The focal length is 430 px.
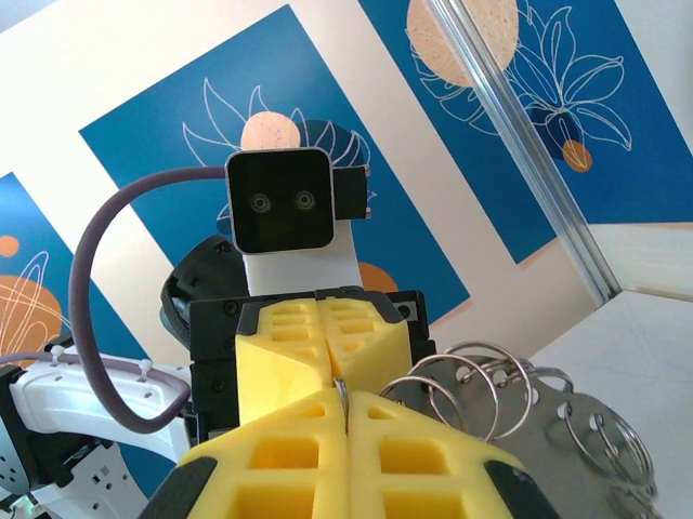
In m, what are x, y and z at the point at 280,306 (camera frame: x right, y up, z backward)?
(-0.022, -0.016, -0.147)

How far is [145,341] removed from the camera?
72.3 centimetres

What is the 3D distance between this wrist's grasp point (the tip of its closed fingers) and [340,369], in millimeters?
10

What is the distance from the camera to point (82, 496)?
382mm

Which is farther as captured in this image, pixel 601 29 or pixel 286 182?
pixel 601 29

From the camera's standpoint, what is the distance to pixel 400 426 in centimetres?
7.4

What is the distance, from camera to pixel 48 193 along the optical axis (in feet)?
2.257

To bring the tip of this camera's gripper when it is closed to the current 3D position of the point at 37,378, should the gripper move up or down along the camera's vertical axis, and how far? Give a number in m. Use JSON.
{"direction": "down", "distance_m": 0.063}

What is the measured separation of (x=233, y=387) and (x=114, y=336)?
65.2cm

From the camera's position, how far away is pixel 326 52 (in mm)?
731

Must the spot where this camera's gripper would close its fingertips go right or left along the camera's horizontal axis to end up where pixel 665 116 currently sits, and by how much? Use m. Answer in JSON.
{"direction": "right", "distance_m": 0.396}

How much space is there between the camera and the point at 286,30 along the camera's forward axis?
719mm

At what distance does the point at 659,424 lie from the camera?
0.484 meters

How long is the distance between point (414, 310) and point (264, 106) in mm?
628

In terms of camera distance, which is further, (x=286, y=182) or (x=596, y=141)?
(x=596, y=141)

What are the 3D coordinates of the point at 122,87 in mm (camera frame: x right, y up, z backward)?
(-363, 283, -691)

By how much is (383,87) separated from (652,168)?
0.431m

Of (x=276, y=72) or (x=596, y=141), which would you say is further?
(x=276, y=72)

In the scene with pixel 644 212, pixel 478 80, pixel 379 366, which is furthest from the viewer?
pixel 478 80

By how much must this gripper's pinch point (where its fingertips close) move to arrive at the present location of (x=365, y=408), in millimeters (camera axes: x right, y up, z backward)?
(3, 5, 13)

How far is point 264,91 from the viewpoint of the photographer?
722 millimetres

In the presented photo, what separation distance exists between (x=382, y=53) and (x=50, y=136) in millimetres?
571

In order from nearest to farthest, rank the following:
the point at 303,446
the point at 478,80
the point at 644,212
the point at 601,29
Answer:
1. the point at 303,446
2. the point at 601,29
3. the point at 644,212
4. the point at 478,80

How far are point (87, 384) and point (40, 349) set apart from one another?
1.610ft

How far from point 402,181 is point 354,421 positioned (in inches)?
28.19

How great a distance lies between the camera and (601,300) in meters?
0.817

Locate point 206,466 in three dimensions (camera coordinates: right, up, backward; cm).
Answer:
(-2.0, -3.0, -6.2)
